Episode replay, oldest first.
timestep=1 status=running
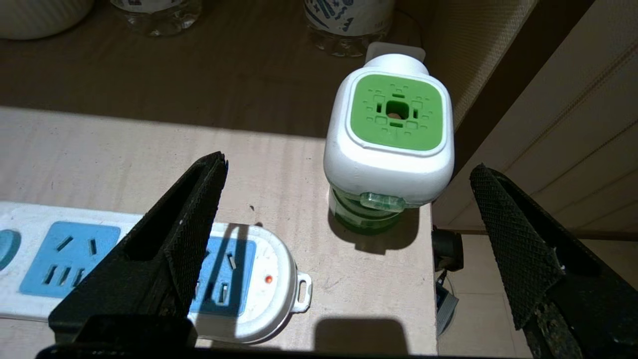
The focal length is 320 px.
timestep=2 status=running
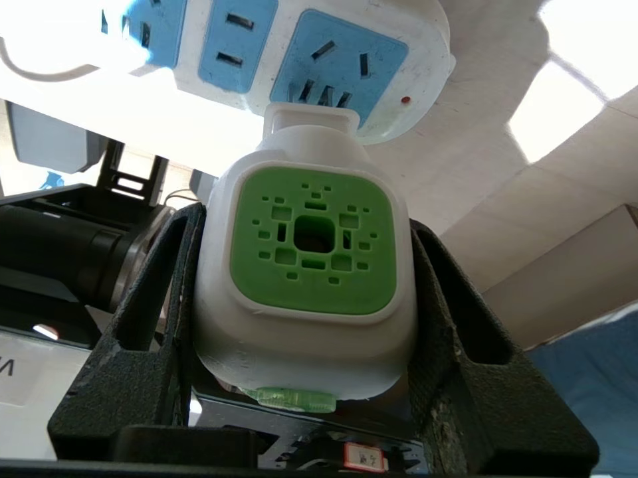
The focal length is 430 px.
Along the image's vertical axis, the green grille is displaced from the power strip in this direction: down.
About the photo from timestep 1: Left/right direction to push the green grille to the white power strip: left.
